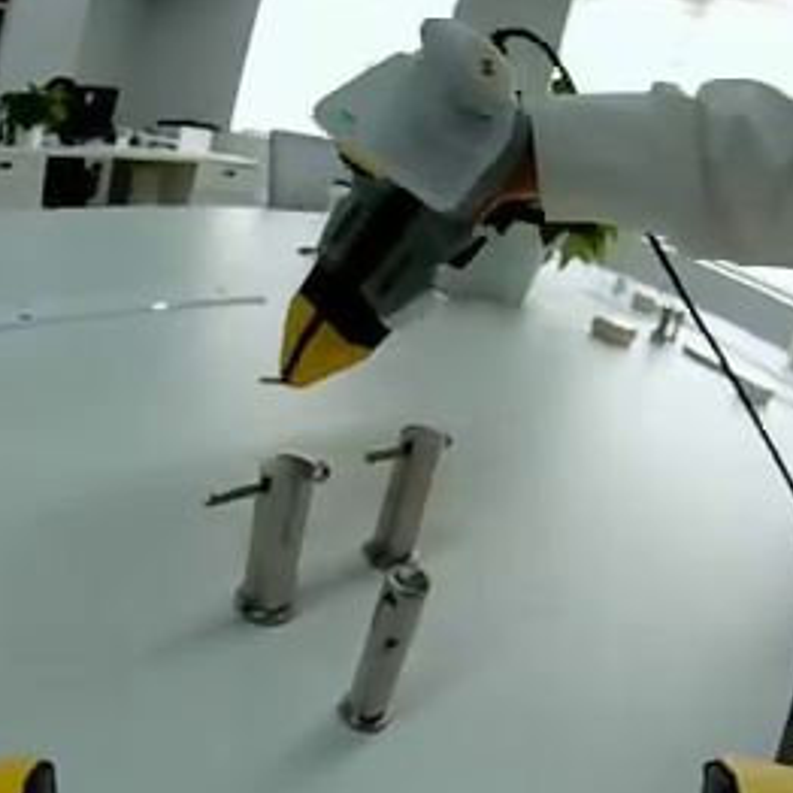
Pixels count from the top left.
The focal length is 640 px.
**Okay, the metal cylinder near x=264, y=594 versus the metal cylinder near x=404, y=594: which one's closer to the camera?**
metal cylinder near x=404, y=594

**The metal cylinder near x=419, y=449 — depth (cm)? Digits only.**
26.7

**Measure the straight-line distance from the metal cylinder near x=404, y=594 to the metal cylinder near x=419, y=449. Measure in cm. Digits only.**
9.7

